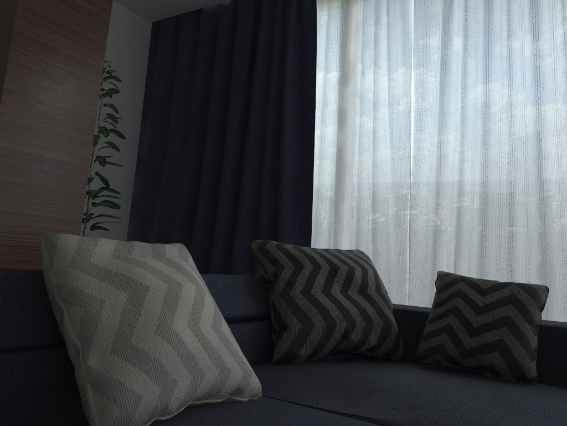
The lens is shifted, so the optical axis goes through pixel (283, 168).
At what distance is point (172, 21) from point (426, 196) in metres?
2.50

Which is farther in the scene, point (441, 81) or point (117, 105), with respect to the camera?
point (117, 105)

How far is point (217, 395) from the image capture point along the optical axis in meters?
1.12

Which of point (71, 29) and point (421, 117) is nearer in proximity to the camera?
point (71, 29)

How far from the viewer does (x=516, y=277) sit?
2405 millimetres

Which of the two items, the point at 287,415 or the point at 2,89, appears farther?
the point at 2,89

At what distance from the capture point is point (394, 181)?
282 centimetres

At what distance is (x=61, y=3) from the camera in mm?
2248

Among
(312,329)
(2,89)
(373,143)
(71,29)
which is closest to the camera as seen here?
(312,329)

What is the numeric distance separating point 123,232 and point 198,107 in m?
1.13

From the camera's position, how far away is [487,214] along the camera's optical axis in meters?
2.51

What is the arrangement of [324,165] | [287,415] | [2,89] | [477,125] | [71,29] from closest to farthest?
[287,415] → [2,89] → [71,29] → [477,125] → [324,165]

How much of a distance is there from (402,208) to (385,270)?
36 cm

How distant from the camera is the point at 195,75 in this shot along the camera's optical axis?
12.2 feet

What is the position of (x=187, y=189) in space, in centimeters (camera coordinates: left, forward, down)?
(69, 355, 15)

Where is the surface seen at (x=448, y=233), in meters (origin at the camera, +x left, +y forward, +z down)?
(-0.89, 2.64, 0.34)

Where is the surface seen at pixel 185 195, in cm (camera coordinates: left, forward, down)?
(71, 354, 19)

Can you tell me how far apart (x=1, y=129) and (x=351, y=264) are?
153 cm

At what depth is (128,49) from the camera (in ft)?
12.8

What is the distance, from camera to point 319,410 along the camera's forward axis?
122 cm

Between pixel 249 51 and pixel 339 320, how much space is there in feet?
7.40

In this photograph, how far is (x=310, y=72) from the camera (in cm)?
320

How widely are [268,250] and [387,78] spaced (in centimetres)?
152
